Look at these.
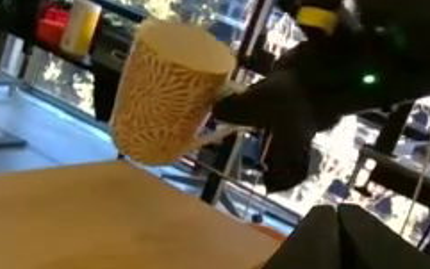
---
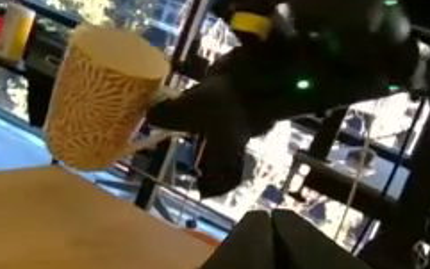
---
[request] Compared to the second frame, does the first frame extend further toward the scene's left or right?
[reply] left
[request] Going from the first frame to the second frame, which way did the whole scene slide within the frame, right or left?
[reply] left
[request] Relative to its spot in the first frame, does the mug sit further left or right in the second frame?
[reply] left
